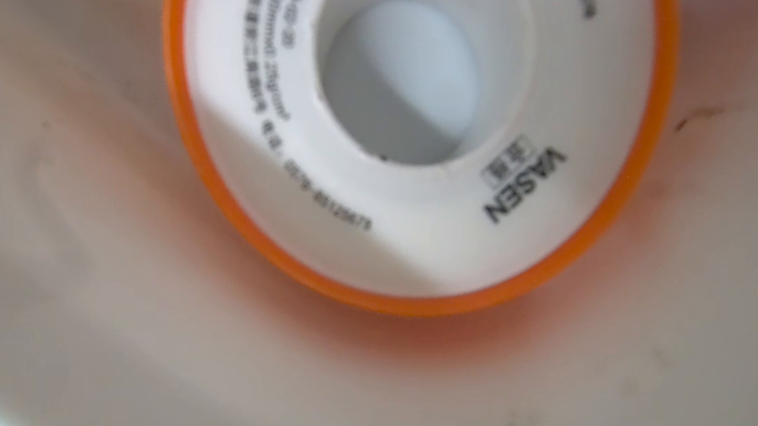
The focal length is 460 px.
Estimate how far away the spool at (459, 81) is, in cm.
6.6
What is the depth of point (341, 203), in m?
0.069
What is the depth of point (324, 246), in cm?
6.9
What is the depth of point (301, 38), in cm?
6.6
